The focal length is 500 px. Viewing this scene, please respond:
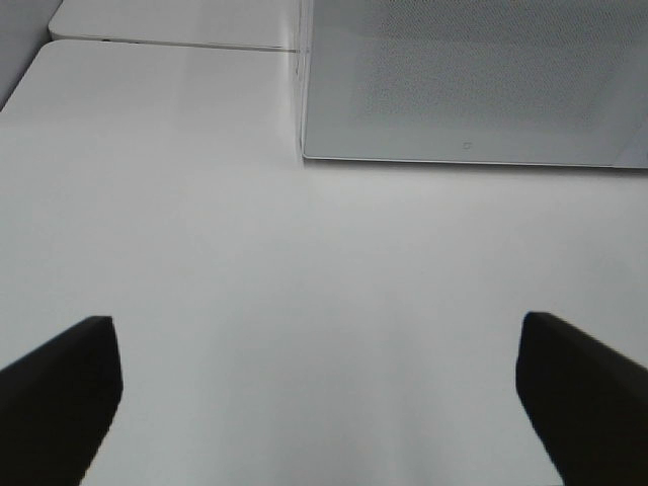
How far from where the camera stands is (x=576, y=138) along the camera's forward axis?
48.8 cm

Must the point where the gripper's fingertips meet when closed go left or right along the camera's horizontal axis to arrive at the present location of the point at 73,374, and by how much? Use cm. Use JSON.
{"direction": "left", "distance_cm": 4.9}

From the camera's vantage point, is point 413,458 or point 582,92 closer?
point 413,458

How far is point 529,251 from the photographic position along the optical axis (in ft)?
1.491

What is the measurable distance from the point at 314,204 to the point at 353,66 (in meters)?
0.134

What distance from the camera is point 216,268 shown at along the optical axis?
1.397 feet

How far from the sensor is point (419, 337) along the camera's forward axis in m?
0.392

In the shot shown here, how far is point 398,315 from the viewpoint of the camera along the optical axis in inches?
15.91

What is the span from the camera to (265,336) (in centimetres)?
38.6

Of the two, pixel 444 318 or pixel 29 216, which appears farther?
pixel 29 216

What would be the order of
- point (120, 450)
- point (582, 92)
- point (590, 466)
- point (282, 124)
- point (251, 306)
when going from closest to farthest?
point (590, 466), point (120, 450), point (251, 306), point (582, 92), point (282, 124)

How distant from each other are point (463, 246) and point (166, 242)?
0.266 metres

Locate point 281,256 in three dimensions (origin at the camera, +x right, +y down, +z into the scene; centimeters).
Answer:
(-3.5, 3.1, 43.8)

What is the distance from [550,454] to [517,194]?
42.9 centimetres

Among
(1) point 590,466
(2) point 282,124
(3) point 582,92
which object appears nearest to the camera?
(1) point 590,466

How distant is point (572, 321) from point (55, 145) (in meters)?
0.515

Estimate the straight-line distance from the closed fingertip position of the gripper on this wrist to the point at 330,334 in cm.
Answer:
27.5

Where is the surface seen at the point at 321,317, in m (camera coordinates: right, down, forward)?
(-0.001, 0.077, 0.399)

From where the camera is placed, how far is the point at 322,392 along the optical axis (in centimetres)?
35.9

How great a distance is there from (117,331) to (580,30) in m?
0.434

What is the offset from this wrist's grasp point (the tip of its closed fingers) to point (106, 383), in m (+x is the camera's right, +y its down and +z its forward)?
(-0.048, 0.005, -0.008)

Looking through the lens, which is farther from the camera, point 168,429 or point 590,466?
point 168,429

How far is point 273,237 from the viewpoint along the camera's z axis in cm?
45.2

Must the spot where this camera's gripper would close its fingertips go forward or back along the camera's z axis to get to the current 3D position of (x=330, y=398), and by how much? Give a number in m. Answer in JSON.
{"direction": "forward", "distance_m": 0.236}

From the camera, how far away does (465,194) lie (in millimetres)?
499

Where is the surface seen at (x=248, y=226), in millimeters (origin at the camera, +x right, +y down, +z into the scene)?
(-68, 5, 459)

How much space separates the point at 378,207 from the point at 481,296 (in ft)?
0.415
